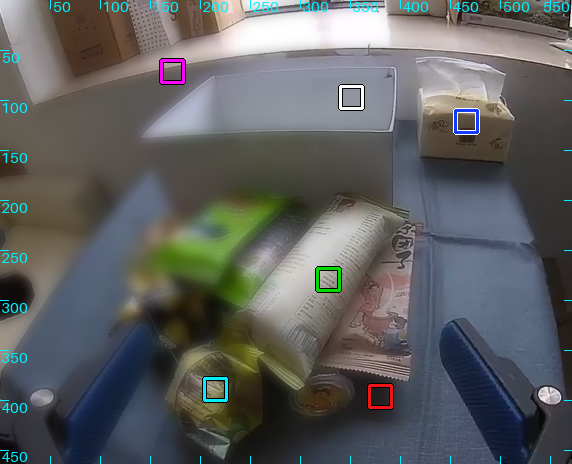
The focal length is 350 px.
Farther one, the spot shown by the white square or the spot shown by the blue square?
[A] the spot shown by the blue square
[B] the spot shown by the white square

B

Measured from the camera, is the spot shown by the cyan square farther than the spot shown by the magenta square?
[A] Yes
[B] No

B

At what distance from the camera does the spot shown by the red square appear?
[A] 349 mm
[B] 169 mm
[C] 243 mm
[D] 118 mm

C

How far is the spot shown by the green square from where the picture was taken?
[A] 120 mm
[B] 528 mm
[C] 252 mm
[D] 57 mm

C

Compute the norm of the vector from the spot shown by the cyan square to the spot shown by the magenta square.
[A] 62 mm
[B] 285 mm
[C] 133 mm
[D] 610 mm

D

